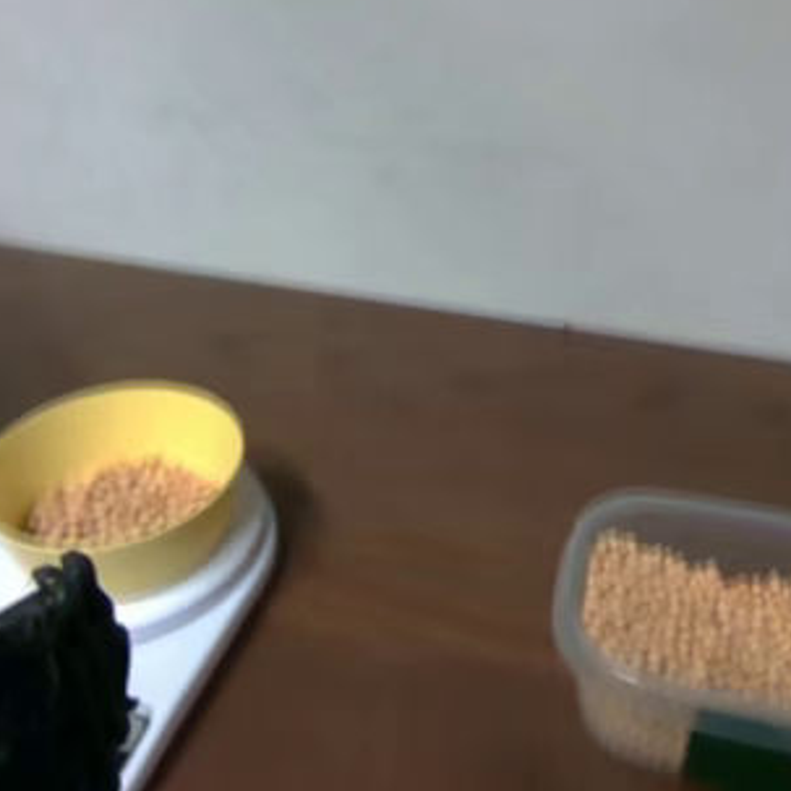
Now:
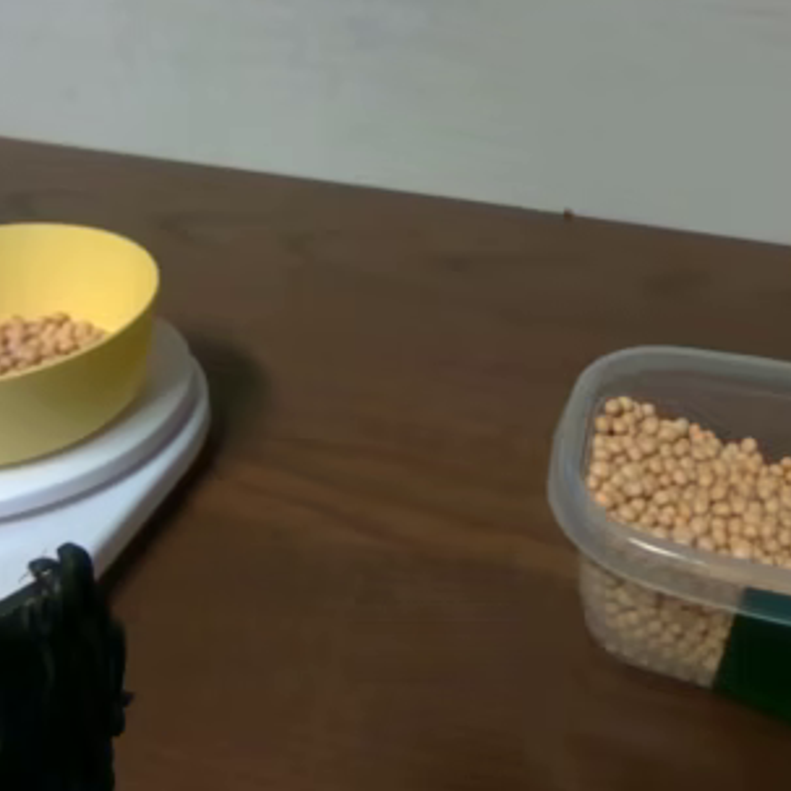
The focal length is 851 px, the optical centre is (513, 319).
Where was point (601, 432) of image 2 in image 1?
[594, 571]
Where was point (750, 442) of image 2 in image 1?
[712, 570]
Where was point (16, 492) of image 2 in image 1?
[140, 620]
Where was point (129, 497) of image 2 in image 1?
[223, 619]
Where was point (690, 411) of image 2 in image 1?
[664, 540]
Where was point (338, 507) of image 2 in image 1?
[384, 620]
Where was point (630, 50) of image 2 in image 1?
[622, 195]
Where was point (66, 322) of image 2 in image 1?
[160, 465]
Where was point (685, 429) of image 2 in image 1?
[660, 562]
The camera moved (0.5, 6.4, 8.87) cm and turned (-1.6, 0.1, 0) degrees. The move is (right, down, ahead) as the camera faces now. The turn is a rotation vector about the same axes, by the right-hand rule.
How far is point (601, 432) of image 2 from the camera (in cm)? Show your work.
In image 1: (594, 571)
Lens distortion: small
Without the rotation = (594, 571) rotated by (1.6, -0.1, 0) degrees = (592, 545)
Parallax in y = 545 − 432 = 113 px
Pixels from centre = 545 − 319 = 226 px
Depth = (focal length × move down − pixels from centre × move ahead) / parallax = (851 × 6.4 − 226 × 8.87) / 113 = (5446.4 − 2004.62) / 113 = 3441.78 / 113 = 30.5 cm
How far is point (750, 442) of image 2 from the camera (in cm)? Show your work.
In image 1: (712, 570)
Lens distortion: small
Without the rotation = (712, 570) rotated by (1.6, -0.1, 0) degrees = (709, 544)
Parallax in y = 544 − 442 = 102 px
Pixels from centre = 544 − 319 = 225 px
Depth = (focal length × move down − pixels from centre × move ahead) / parallax = (851 × 6.4 − 225 × 8.87) / 102 = (5446.4 − 1995.75) / 102 = 3450.65 / 102 = 33.8 cm
